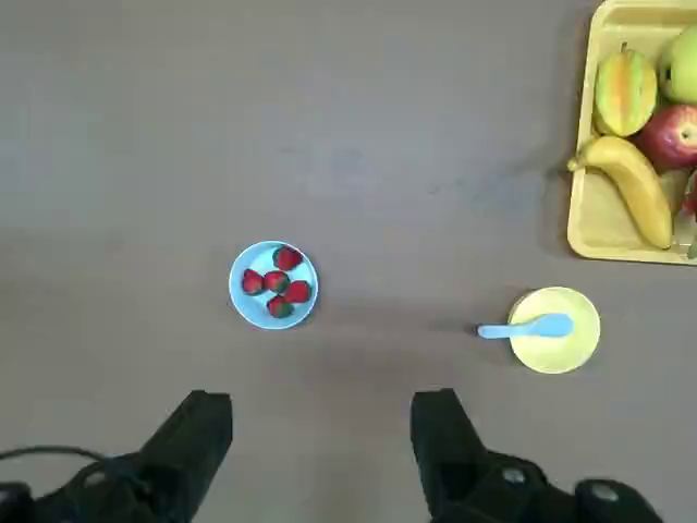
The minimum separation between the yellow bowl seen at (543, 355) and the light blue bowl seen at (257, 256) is 25.8 centimetres.
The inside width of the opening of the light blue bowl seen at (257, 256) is 10.6 centimetres.
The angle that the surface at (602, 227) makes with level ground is 1°.
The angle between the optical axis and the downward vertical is 6°.
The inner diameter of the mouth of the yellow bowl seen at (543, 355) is 10.8 centimetres.
